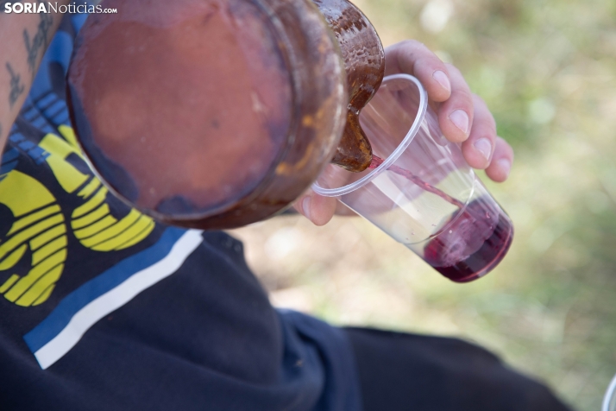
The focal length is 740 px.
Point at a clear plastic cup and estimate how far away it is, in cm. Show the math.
Location: (421, 186)
Endpoints: (364, 109), (485, 273)
Span in the image = sqrt((485 - 364)**2 + (273 - 109)**2) = 204 px
True span ~ 11.0 cm
Depth = focal length * true span / span in the image = 740 * 11.0 / 204 = 39.9 cm
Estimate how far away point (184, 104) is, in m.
0.27
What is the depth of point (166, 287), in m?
0.43
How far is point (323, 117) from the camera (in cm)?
27.7
